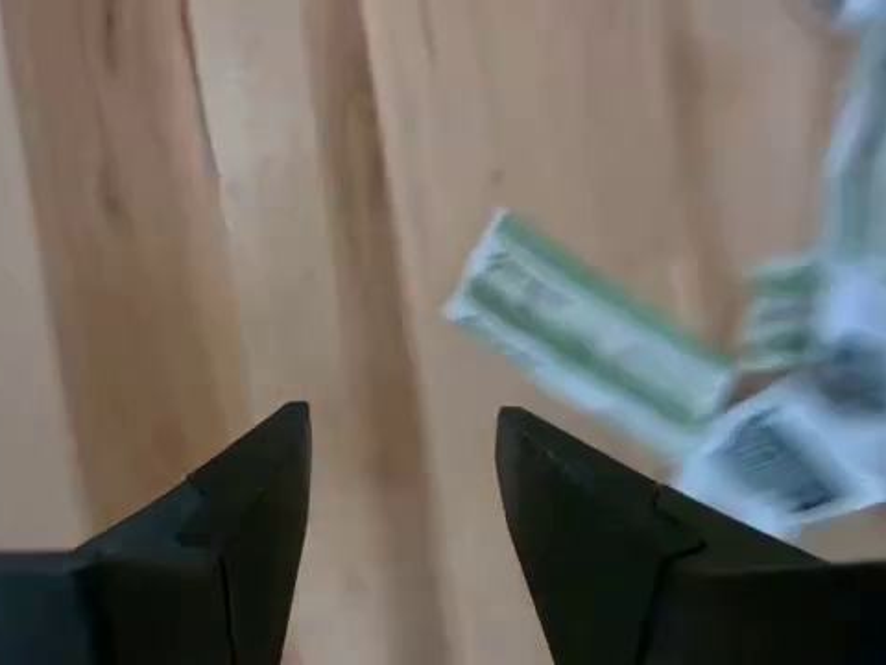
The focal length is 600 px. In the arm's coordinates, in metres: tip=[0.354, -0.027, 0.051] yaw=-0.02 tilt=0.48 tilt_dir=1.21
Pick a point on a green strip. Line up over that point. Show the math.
Green strip: pixel (488, 298)
Where the gripper would land: (372, 429)
Gap right in the image ≈ 0.031 m
Gap up in the image ≈ 0.034 m
Image right, in the arm's axes = (cos(yaw), sin(yaw)) = (cos(-0.02), sin(-0.02)) = (1.000, -0.020)
Image up, in the arm's axes = (-sin(yaw), cos(yaw)) = (0.020, 1.000)
Move = gap right × image right + gap up × image up = 0.031 × (1.000, -0.020) + 0.034 × (0.020, 1.000) = (0.032, 0.033) m
Goal = tip + move = (0.354, -0.027) + (0.032, 0.033) = (0.386, 0.006) m
Distance to move = √(0.032² + 0.033²) = 0.046 m
Lined up before moving (within 0.02 m)? 0.046 ≥ 0.02, so no
